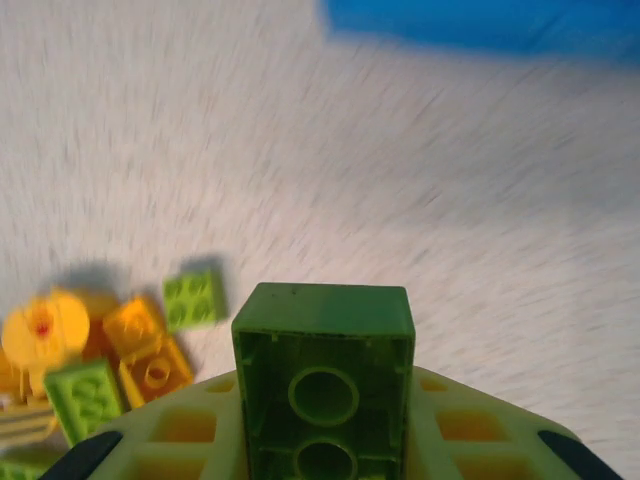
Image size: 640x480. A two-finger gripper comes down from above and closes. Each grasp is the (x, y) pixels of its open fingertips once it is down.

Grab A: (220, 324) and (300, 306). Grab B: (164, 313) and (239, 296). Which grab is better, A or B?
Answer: B

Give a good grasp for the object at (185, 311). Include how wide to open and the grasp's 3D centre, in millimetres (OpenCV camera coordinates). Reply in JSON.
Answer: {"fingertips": [[162, 308], [240, 289]], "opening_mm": 55, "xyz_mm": [-76, 34, 246]}

